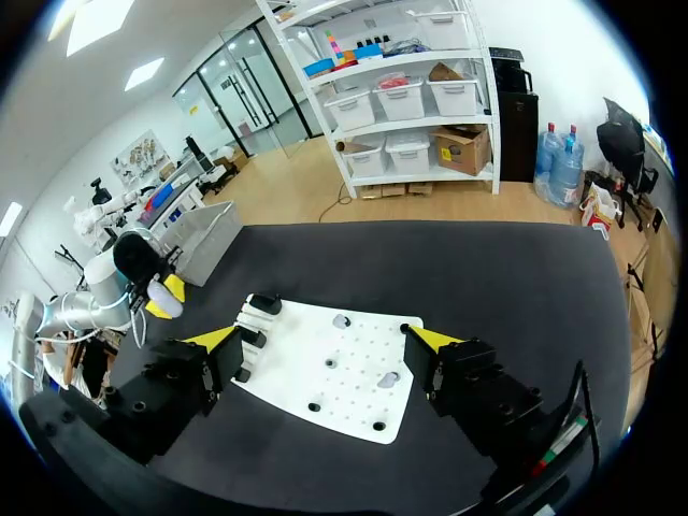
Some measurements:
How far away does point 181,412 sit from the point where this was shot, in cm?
Maybe 4.5 cm.
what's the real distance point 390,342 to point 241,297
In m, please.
Approximately 0.296 m.
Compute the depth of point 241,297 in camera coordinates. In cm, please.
41.4 cm, roughly.
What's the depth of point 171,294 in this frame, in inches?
I'd estimate 8.8 in.
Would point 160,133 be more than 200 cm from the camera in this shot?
yes
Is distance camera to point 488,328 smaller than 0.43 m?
yes
